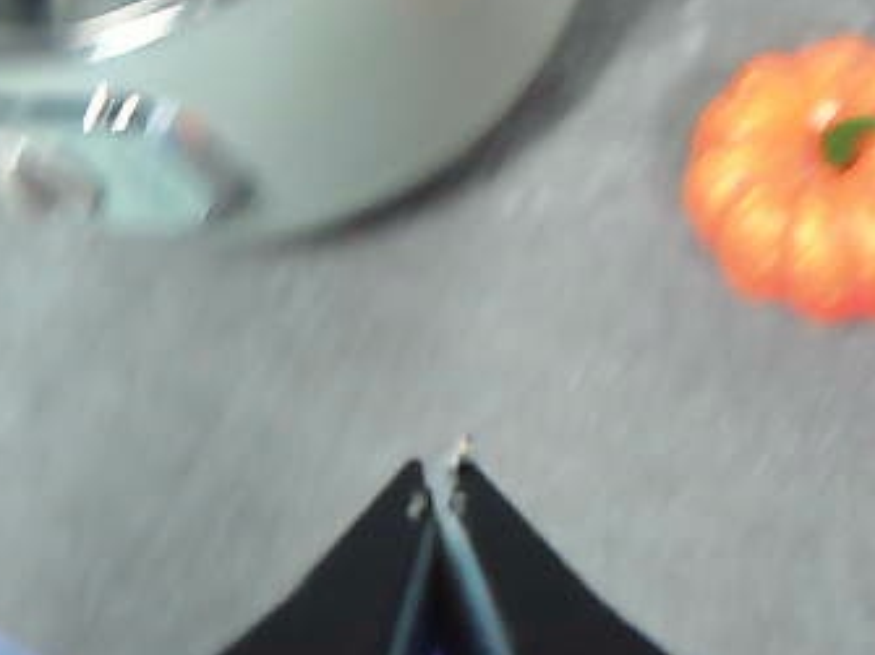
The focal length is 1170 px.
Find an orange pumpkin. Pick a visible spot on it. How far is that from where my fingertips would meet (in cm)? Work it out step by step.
Where the fingertips would meet: at (437, 489), depth ≈ 13.4 cm
Orange pumpkin: at (844, 163), depth ≈ 31.9 cm
Ahead = object depth - fingertip depth = 31.9 - 13.4 = 18.5 cm
Right of the fingertips ≈ 11.0 cm
Down from the fingertips ≈ -5.3 cm
Distance = sqrt(ahead^2 + right^2 + down^2) = sqrt(18.5^2 + 11.0^2 + (-5.3)^2) = 22.2 cm
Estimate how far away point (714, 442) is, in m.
0.353
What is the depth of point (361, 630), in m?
0.090
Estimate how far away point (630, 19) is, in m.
0.426
